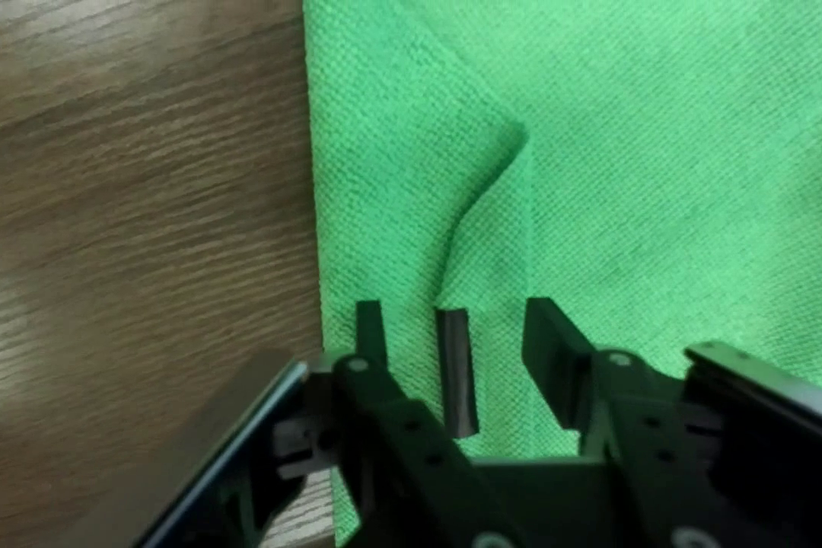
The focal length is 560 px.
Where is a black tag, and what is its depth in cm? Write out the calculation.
Location: (457, 372)
Opposite edges: (450, 309), (462, 437)
Apparent span = √((462 − 450)² + (437 − 309)²) = 129 px
Actual span ≈ 4.3 cm
Distance from the camera = focal length × actual span ÷ apparent span = 560 × 4.3 ÷ 129 = 18.7 cm
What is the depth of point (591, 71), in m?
0.16
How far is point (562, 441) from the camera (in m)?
0.19
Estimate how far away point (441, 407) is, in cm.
18.6
